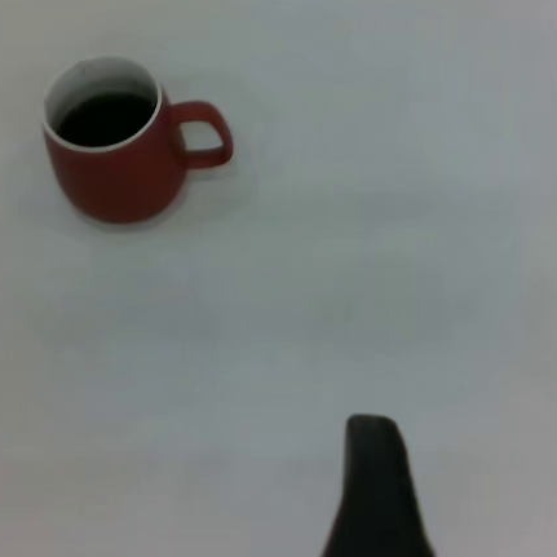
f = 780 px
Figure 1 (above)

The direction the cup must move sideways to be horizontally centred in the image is right.
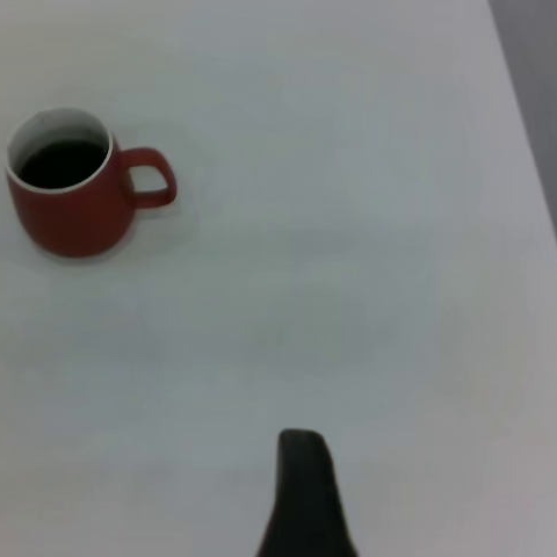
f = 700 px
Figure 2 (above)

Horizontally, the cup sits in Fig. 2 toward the left.
